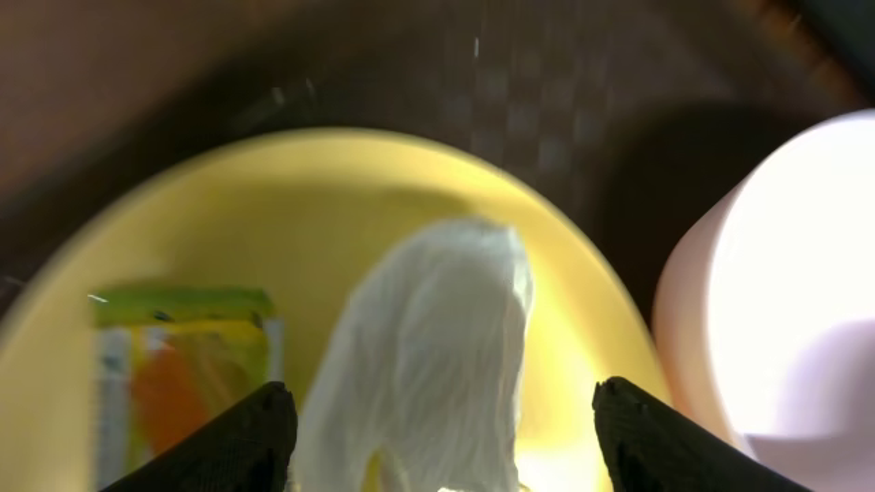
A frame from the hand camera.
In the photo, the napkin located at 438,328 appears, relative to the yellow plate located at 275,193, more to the right.
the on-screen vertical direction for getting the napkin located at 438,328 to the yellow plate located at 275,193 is up
